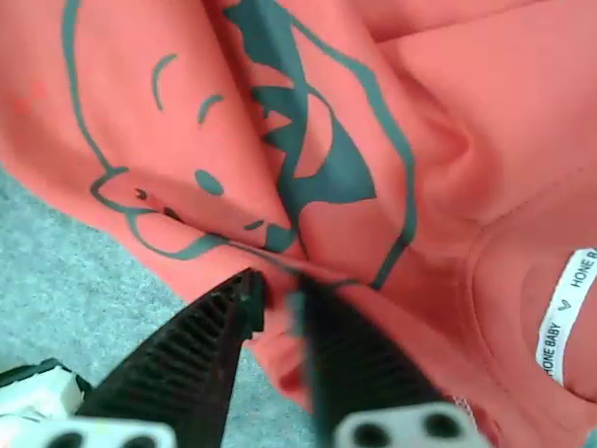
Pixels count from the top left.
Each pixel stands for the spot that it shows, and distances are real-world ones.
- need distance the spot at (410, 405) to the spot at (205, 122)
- 9.0 cm
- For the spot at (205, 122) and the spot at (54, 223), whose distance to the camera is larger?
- the spot at (54, 223)
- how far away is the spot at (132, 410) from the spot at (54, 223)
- 11.8 cm
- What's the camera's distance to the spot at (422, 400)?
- 8.4 cm
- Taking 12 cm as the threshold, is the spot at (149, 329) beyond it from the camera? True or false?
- true
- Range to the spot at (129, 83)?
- 12.9 cm
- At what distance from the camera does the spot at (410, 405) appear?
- 8.3 cm
